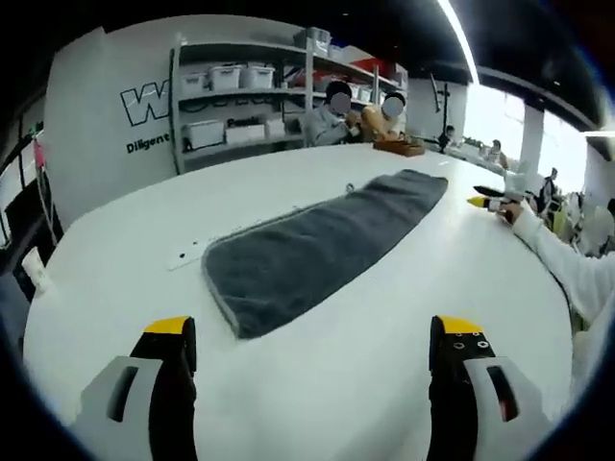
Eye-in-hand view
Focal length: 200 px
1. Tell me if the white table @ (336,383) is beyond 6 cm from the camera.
Yes
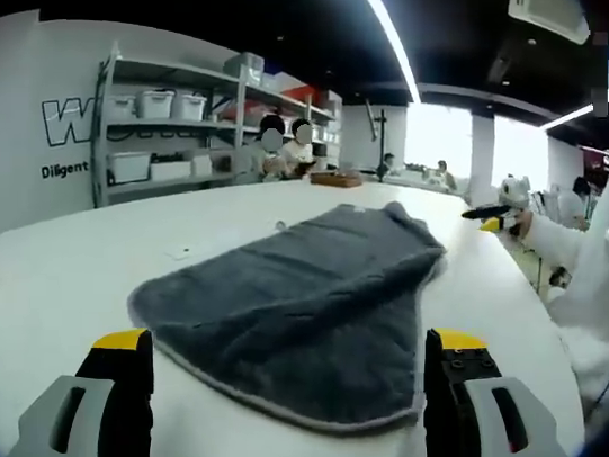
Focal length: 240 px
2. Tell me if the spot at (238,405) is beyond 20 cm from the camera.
No
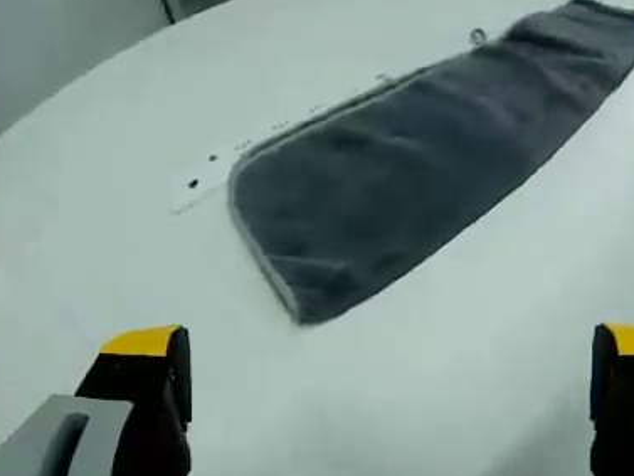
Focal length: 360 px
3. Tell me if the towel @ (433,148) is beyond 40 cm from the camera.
No
